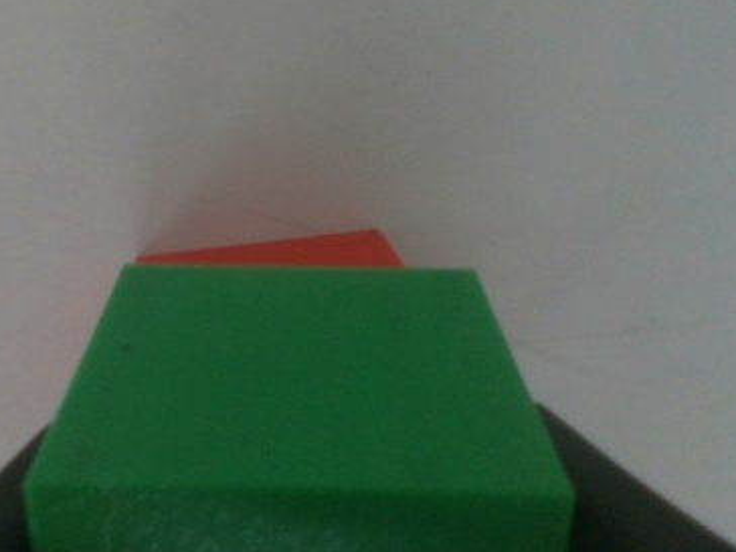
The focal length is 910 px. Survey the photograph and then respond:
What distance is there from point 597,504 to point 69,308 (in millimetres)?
118

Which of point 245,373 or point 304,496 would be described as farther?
point 245,373

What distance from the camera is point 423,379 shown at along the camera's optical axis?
118 mm

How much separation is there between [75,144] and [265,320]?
6.5 centimetres

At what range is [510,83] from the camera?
18.0 cm

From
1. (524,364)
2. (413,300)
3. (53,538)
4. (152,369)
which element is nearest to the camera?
(53,538)

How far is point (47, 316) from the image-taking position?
0.581ft

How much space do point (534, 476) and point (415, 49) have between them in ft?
0.328

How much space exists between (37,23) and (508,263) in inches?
4.04

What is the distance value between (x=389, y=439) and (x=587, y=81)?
0.348 ft

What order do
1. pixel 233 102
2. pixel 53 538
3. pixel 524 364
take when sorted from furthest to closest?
pixel 524 364
pixel 233 102
pixel 53 538

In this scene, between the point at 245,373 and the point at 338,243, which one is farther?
the point at 338,243

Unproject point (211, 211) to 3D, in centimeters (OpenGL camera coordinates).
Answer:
(-3.1, 1.3, -17.7)

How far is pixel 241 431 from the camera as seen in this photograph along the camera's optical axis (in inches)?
3.92

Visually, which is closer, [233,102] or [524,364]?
[233,102]

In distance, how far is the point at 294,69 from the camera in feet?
0.562

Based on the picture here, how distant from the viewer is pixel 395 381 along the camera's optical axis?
0.116m

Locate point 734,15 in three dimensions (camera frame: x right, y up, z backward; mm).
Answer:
(70, 50, -184)

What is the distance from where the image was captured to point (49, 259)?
17.4 cm

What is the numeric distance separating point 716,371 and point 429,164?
0.079 m

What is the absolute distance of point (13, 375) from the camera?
0.588ft

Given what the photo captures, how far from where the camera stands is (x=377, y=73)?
174mm

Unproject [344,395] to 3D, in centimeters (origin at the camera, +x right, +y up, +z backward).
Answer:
(-0.3, -1.4, -11.1)
